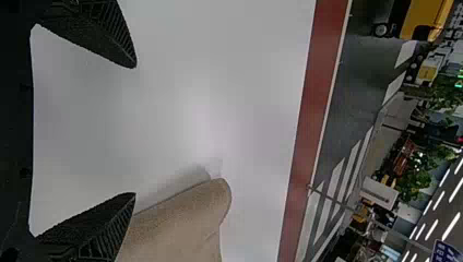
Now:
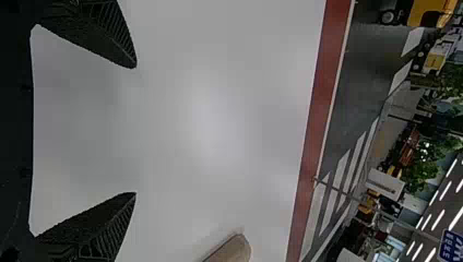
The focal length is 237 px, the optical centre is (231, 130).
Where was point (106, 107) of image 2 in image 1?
[95, 125]
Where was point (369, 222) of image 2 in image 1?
[364, 231]
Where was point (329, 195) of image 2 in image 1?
[323, 204]
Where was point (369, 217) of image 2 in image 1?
[363, 226]
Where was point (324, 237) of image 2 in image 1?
[319, 246]
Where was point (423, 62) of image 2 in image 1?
[416, 73]
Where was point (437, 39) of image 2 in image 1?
[429, 52]
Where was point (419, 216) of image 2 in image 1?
[413, 226]
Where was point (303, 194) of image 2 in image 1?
[297, 203]
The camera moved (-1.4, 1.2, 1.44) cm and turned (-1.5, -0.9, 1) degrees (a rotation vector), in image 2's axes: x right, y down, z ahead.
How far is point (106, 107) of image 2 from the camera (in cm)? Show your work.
Same point in image 1: (95, 125)
Lens distortion: small
Without the rotation = (95, 125) rotated by (1.5, 0.9, -1) degrees = (100, 121)
Shift in y = 121 − 107 = 14 px
Pixels from centre = 121 − 130 = -9 px
Depth = (focal length × move down − pixels from centre × move ahead) / shift = (237 × 1.2 − (-9) × 1.44) / 14 = (284.4 − (-12.96)) / 14 = 297.36 / 14 = 21.2 cm
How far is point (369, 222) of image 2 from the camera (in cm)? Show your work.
Same point in image 1: (364, 231)
Lens distortion: small
Without the rotation = (364, 231) rotated by (1.5, 0.9, -1) degrees = (369, 222)
Shift in x = 369 − 369 = 0 px, too small to triangulate
Depth ≈ 765.5 cm
